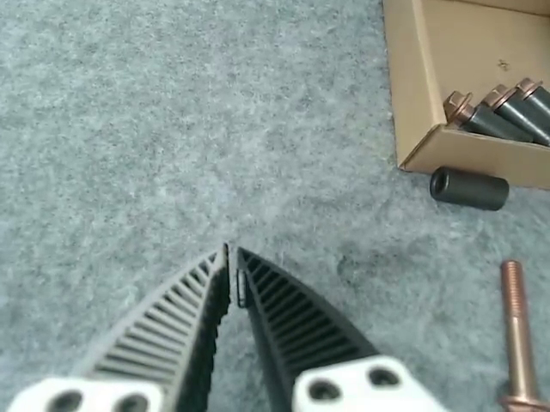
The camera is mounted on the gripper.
depth of the spot at pixel column 94, row 293 (centimetres)	16.0
camera depth of the sleeve at column 468, row 190 (centimetres)	19.1
measured distance the sleeve at column 468, row 190 to the spot at pixel column 94, row 293 (centimetres)	17.7
sensor-to-spot at pixel column 436, row 67 distance (centimetres)	23.6
the spot at pixel column 181, row 228 range from camera (centimetres)	17.6
the spot at pixel column 496, row 158 → the spot at pixel column 436, row 67 length (centimetres)	7.9
